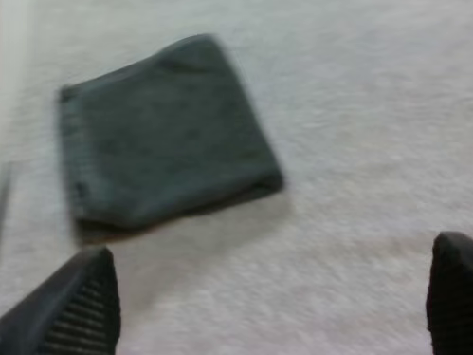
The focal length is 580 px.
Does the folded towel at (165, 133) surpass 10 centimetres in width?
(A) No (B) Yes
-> B
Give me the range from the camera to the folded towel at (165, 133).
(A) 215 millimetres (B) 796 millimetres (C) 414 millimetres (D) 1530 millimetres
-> C
